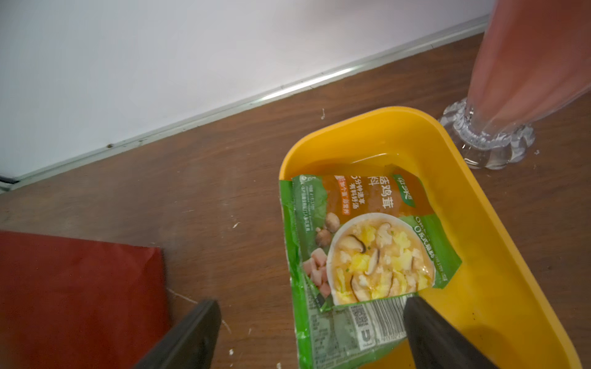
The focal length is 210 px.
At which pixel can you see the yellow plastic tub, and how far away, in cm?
(499, 255), 15.7 cm

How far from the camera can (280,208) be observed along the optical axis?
0.27m

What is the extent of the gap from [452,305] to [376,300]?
0.08 m

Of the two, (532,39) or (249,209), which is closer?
(532,39)

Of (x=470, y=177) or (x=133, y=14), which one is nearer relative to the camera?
(x=470, y=177)

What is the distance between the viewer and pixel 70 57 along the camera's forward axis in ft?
0.99

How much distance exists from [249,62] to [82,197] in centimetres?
39.4

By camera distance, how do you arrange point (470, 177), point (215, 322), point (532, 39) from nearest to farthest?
point (215, 322), point (532, 39), point (470, 177)

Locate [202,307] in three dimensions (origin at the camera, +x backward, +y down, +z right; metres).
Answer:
(-0.090, 0.050, -0.043)

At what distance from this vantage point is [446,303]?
0.19m

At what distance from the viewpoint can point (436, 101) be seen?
27.9 cm

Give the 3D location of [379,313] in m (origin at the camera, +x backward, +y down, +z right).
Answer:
(-0.167, 0.097, 0.063)

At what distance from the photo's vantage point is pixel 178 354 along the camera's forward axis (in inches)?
2.88

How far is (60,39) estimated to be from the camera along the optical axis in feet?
0.92

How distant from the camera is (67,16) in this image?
26.1 centimetres

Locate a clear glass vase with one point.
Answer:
[485,140]

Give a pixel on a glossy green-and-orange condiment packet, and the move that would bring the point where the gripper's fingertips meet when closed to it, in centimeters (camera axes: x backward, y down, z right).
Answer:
(367, 243), offset (-8.4, -0.3, 5.7)

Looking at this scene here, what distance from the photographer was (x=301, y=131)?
31.8cm

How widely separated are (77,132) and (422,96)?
0.65 m

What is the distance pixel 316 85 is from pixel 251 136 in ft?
0.45
